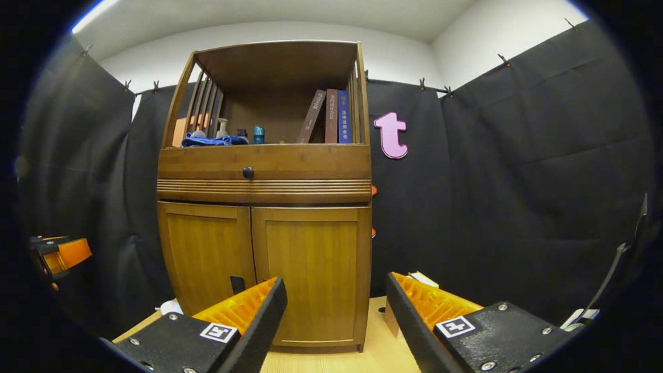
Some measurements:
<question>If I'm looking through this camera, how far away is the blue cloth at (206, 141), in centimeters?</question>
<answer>Estimated at 53.7 cm.</answer>
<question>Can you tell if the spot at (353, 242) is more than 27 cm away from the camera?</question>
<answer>yep</answer>
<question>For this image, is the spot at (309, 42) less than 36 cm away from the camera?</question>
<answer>nope</answer>
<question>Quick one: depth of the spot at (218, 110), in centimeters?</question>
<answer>Close to 83.4 cm.</answer>
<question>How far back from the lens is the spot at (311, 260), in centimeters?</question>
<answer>It's roughly 49.2 cm from the lens.</answer>
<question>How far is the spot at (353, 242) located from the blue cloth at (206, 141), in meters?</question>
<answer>roughly 0.515 m</answer>
